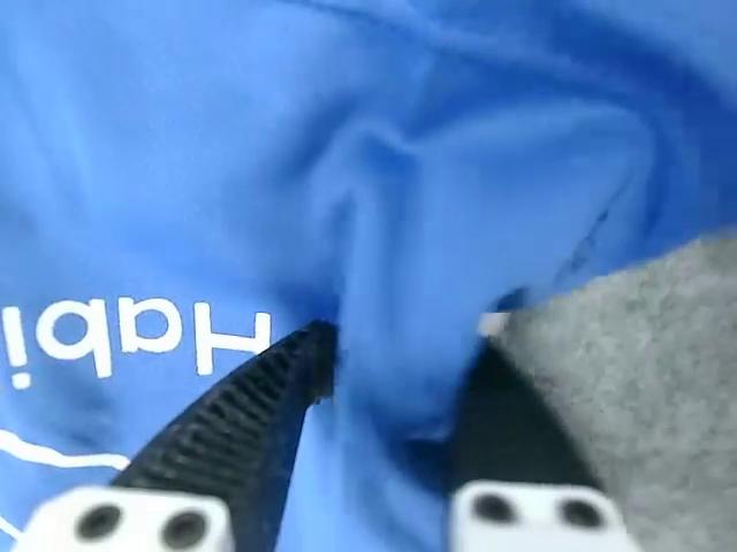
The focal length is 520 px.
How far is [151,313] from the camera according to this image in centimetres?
13.8

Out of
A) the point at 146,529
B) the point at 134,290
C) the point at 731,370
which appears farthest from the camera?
the point at 134,290

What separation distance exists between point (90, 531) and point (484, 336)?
0.082m

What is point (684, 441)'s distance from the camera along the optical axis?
124mm

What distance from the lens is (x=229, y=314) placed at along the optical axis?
13.7 cm

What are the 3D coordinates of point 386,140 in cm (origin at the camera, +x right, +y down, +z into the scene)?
(0.5, -2.8, 11.5)

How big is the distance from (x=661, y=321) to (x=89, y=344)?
141 mm

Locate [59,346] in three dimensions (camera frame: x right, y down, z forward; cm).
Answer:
(-8.1, 2.1, 14.0)

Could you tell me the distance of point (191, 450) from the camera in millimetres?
90

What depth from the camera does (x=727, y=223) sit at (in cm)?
10.8

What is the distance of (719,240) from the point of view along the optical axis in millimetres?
107

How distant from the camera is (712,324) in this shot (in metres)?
0.113

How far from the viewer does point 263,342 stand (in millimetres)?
139

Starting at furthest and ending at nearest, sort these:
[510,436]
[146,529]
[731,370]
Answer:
[731,370] → [510,436] → [146,529]

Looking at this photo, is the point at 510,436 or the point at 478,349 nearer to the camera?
the point at 510,436

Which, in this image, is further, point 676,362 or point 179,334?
point 179,334

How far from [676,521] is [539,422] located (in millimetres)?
70

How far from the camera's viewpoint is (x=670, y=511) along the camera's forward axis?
5.18 inches

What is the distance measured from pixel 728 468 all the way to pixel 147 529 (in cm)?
13.0

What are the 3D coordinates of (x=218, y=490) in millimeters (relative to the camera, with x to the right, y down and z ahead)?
(-22, 35, 82)

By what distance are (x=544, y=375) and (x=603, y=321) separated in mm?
18

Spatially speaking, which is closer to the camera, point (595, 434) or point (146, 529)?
point (146, 529)

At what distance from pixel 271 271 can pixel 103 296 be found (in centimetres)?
4.5
